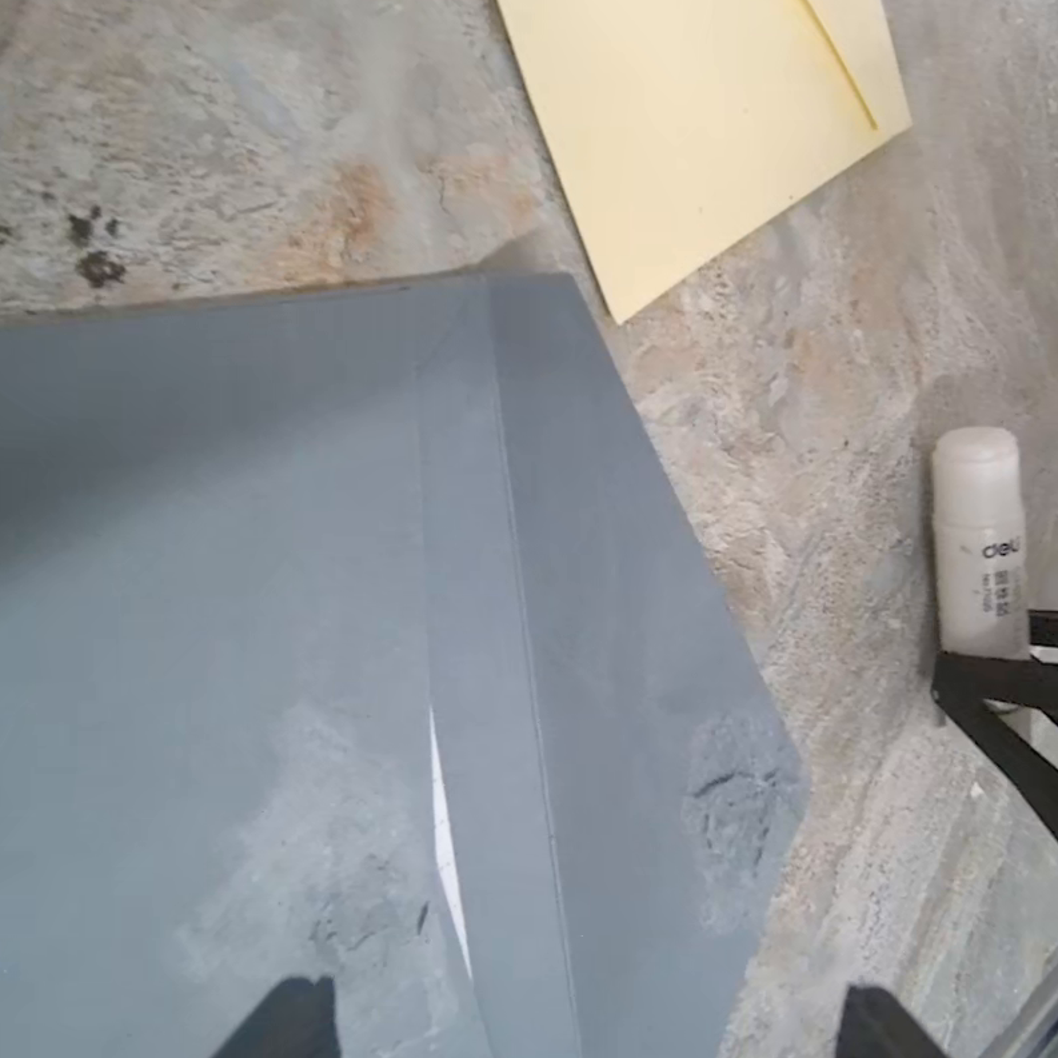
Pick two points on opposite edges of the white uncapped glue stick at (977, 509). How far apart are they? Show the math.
Real size: about 6.6 cm
Edges: (974, 427), (984, 656)
Apparent size = sqrt((984 - 974)^2 + (656 - 427)^2) = 229 px
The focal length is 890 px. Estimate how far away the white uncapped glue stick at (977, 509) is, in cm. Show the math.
Depth = focal length * real size / apparent size = 890 * 6.6 / 229 = 25.7 cm
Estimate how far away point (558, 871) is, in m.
0.207
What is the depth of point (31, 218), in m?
0.138
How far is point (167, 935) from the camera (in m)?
0.161
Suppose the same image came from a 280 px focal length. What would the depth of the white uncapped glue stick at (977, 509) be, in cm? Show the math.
Depth = focal length * real size / apparent size = 280 * 6.6 / 229 = 8.1 cm
